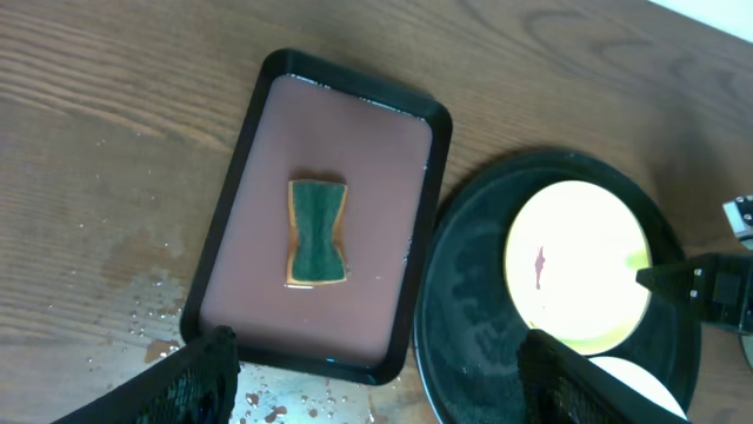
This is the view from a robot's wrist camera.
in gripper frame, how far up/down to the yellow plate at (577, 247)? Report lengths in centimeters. down by 15.8 cm
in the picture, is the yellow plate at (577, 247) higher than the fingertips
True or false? true
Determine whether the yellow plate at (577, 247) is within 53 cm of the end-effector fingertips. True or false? true
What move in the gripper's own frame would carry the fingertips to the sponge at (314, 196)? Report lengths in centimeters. left by 5.9 cm / down by 6.7 cm / forward by 24.8 cm
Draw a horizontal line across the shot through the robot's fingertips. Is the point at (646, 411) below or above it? below
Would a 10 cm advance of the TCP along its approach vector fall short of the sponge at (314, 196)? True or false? true
